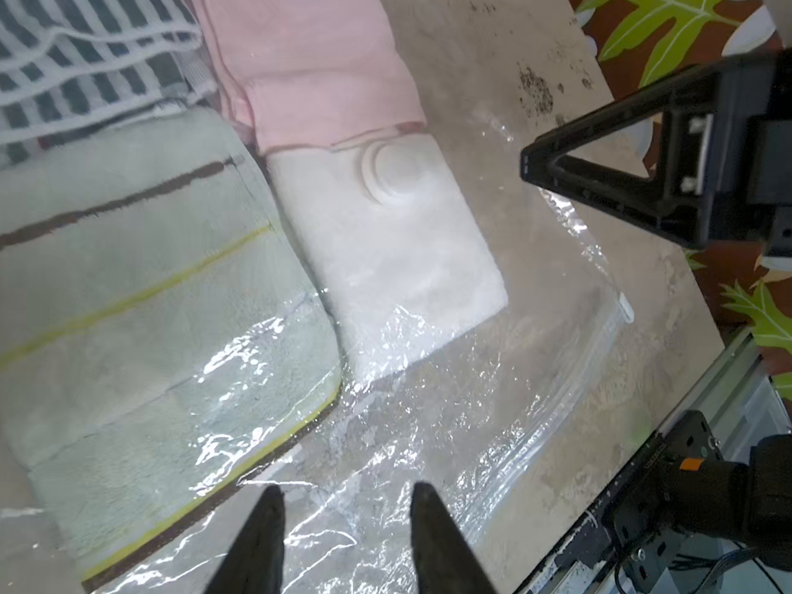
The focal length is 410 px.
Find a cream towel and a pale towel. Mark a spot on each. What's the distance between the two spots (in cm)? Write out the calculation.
Cream towel: at (121, 289), depth ≈ 21.6 cm
Pale towel: at (400, 259), depth ≈ 30.3 cm
Gap in the image plane ≈ 15.9 cm
Depth gap = 30.3 - 21.6 = 8.7 cm
Distance = √(gap in the image plane² + depth gap²) = √(15.9² + 8.7²) = 18.1 cm
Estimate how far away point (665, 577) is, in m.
0.384
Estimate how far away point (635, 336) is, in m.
0.457
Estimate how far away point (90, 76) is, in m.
0.233
